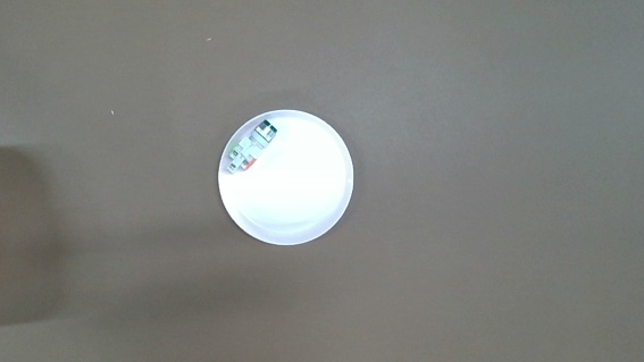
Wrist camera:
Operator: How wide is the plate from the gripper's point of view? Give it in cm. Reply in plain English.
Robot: It measures about 18.3 cm.
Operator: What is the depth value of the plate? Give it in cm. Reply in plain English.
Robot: It's 61.7 cm away.
